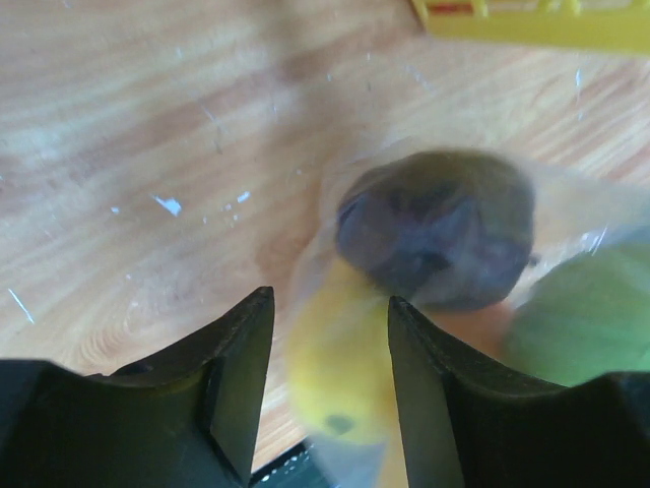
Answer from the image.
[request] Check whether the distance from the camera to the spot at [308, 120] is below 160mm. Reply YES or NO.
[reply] NO.
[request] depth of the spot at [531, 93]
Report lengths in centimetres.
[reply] 30.8
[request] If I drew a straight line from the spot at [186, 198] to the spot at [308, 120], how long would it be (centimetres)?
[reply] 8.6
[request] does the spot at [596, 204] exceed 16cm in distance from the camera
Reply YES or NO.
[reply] YES.
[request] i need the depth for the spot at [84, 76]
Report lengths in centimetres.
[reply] 18.8
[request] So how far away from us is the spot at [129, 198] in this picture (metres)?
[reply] 0.215
